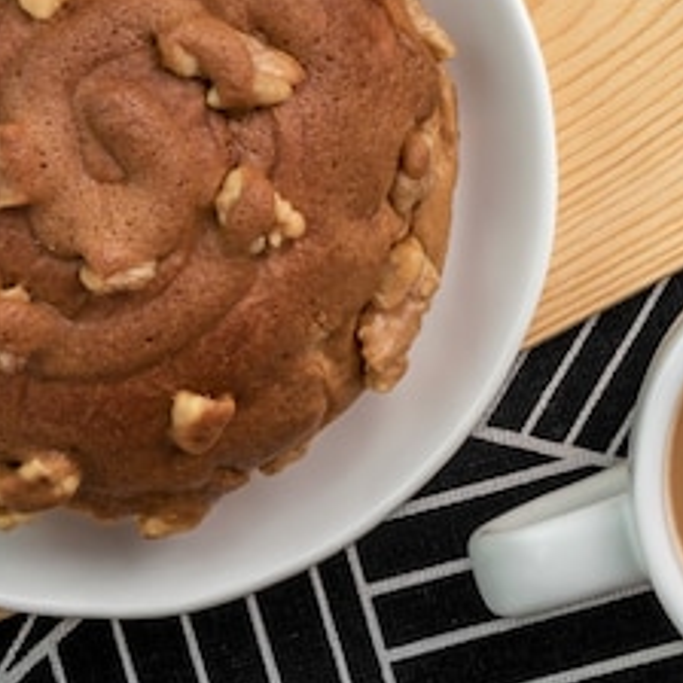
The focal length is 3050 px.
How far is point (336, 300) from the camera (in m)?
0.587
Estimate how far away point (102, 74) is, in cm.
56.7
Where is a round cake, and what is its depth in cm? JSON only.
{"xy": [105, 166], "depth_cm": 56.5}
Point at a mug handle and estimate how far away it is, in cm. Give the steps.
Pixel: (562, 547)
Endpoints: (480, 586), (632, 513)
Size in the image = √((632 - 480)² + (586 - 513)²) = 169 px
Actual size ≈ 3.4 cm
Depth = focal length · actual size / size in the image = 3050 · 3.4 / 169 = 61.4 cm
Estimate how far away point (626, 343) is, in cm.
71.2
